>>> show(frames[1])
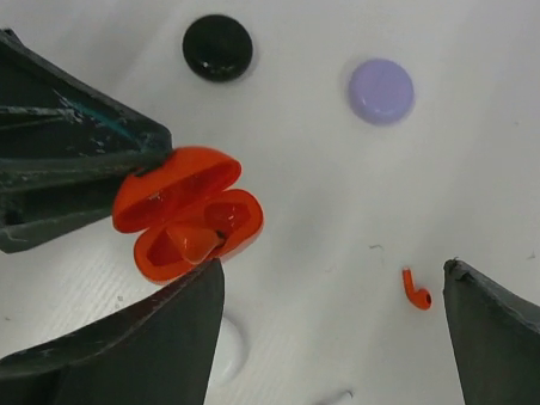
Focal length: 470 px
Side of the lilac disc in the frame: right.
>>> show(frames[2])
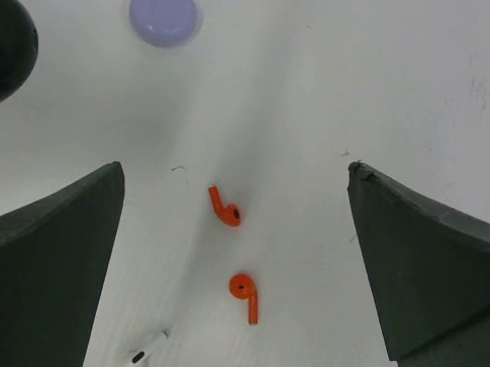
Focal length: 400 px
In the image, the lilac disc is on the left.
